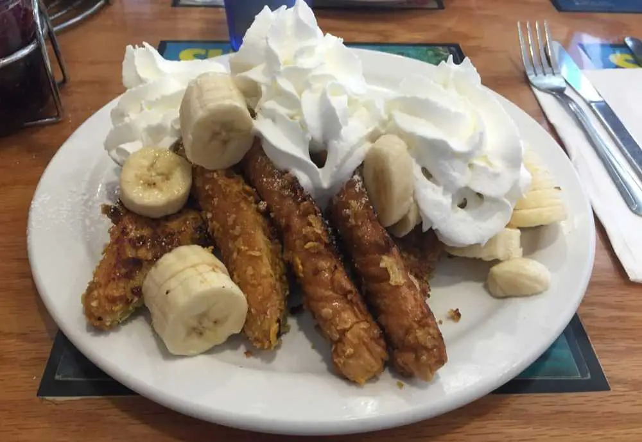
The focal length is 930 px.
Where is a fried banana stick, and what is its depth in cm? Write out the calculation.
Pixel: (319, 272)
Opposite edges: (255, 143), (373, 376)
Apparent span = sqrt((373 - 255)^2 + (376 - 143)^2) = 261 px
Real span ≈ 12.0 cm
Depth = focal length * real span / apparent span = 930 * 12.0 / 261 = 42.8 cm
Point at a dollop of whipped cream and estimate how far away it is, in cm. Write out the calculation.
Pixel: (459, 153)
Opposite edges: (433, 67), (486, 240)
Apparent span = sqrt((486 - 433)^2 + (240 - 67)^2) = 181 px
Real span ≈ 9.1 cm
Depth = focal length * real span / apparent span = 930 * 9.1 / 181 = 46.8 cm
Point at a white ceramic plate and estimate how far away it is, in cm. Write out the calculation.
Pixel: (305, 353)
Opposite edges: (39, 288), (567, 323)
Apparent span = sqrt((567 - 39)^2 + (323 - 288)^2) = 529 px
Real span ≈ 24.1 cm
Depth = focal length * real span / apparent span = 930 * 24.1 / 529 = 42.4 cm
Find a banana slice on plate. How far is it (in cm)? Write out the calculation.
Pixel: (192, 301)
Opposite edges: (169, 252), (216, 344)
Apparent span = sqrt((216 - 169)^2 + (344 - 252)^2) = 103 px
Real span ≈ 4.6 cm
Depth = focal length * real span / apparent span = 930 * 4.6 / 103 = 41.5 cm
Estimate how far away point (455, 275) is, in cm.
47.0
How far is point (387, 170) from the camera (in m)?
0.434
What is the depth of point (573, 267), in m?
0.455
